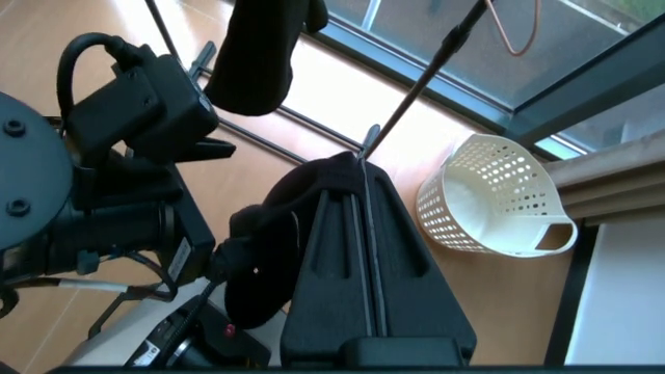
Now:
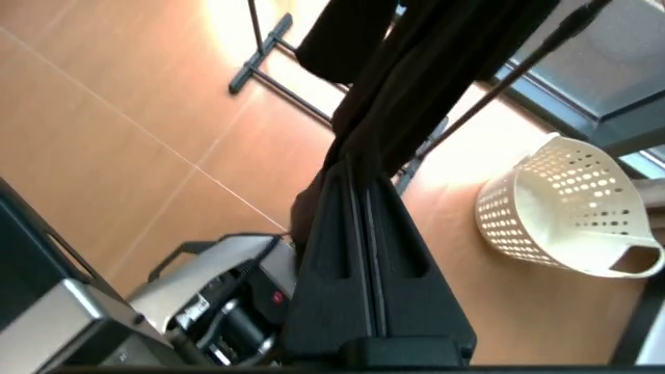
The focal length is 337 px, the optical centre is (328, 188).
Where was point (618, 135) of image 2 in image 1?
[532, 123]
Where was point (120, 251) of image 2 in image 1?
[55, 310]
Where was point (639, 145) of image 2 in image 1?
[550, 131]
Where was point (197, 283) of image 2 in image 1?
[144, 330]
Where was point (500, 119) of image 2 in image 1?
[424, 119]
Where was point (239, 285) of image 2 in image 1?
[189, 323]
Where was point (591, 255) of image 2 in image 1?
[520, 237]
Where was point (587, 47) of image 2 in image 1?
[490, 49]
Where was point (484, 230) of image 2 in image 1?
[426, 228]
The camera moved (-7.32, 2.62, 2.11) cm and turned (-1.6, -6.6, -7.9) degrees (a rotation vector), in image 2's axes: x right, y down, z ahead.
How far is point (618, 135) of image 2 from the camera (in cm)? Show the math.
Same point in image 1: (532, 123)
Lens distortion: too large to triangulate
Depth ≈ 117.0 cm
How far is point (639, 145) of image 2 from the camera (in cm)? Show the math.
Same point in image 1: (550, 131)
Lens distortion: too large to triangulate
Depth ≈ 110.7 cm
